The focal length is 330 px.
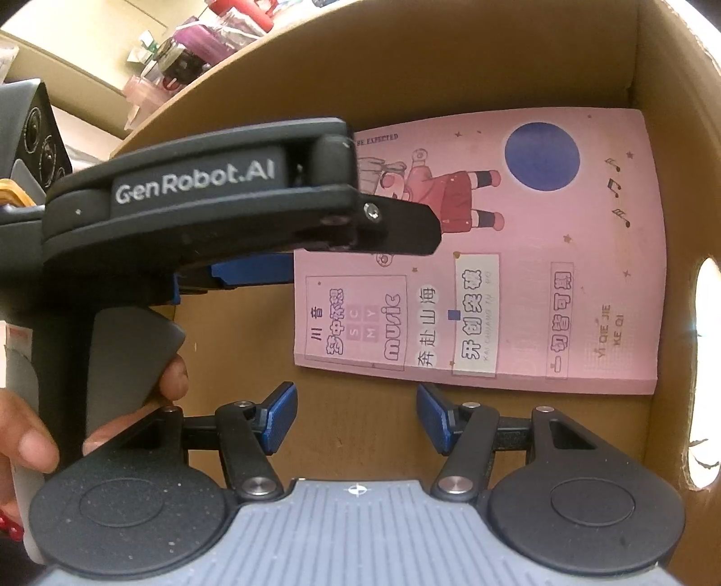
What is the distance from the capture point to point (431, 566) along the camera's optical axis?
1.52 inches

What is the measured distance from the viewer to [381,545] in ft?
0.142

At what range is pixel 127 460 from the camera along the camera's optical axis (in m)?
0.056

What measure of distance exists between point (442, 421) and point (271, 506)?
64mm

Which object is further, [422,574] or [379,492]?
[379,492]

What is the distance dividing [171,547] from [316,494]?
0.095 feet

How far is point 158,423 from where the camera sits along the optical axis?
0.250ft

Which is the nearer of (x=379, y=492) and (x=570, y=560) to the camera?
(x=570, y=560)

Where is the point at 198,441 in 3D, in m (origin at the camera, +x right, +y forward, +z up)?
(-0.046, 0.084, -0.038)

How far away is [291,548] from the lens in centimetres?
4.2

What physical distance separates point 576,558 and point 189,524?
0.063 meters

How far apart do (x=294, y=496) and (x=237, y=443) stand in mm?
26

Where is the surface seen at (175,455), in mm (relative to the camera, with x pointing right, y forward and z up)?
(-41, 62, -32)

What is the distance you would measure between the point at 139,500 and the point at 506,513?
0.066 metres

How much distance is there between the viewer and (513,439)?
0.286ft

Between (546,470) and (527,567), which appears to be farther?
(546,470)

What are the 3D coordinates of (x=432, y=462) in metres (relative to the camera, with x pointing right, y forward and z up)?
(0.034, 0.144, -0.071)

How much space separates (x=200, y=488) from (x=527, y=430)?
8.7cm

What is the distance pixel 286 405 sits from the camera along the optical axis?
0.372ft

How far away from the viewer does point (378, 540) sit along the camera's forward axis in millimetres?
44

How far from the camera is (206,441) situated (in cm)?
8.5
